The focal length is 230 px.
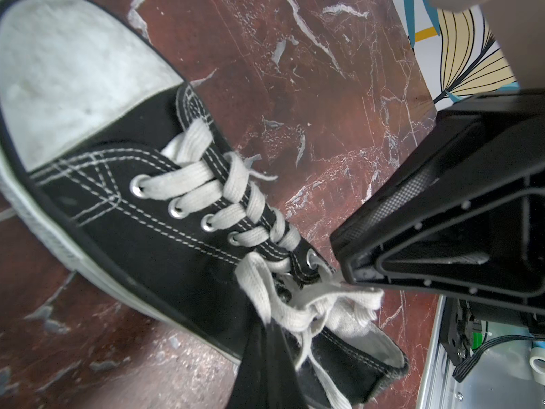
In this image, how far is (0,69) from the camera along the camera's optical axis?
7.2 centimetres

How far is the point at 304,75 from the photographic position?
227mm

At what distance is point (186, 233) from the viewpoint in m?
0.11

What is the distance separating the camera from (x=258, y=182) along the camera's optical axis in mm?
173

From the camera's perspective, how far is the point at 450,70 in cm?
47.5

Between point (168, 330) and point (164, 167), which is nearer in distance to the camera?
point (164, 167)

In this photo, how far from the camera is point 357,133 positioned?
27.2 centimetres

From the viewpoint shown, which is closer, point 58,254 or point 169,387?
point 58,254

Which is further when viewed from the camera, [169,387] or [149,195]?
[169,387]

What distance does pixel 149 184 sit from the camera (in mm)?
92

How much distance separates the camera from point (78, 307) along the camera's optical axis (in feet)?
0.33

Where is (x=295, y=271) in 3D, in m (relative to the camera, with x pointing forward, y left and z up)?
(0.117, -0.012, -0.032)

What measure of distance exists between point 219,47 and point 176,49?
34mm

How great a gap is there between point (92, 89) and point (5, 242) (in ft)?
0.23

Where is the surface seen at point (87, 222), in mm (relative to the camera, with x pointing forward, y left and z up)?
(85, 71, -7)

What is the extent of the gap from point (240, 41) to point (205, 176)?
0.14 m

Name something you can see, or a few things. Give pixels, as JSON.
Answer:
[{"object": "laces", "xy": [296, 311]}]

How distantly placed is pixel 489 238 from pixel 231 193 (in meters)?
0.12
